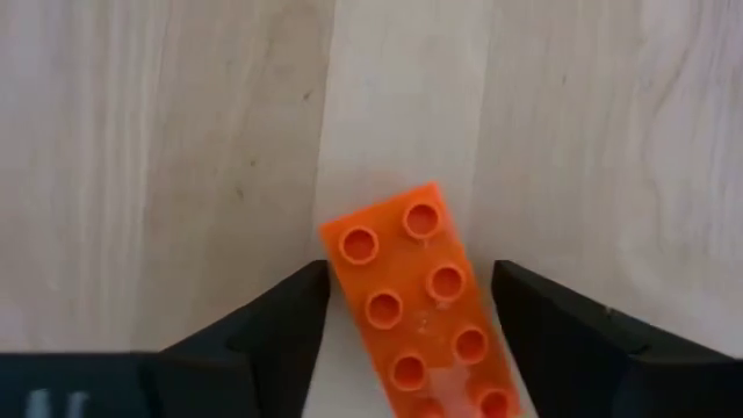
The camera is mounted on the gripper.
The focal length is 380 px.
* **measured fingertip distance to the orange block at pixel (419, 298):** 2 cm
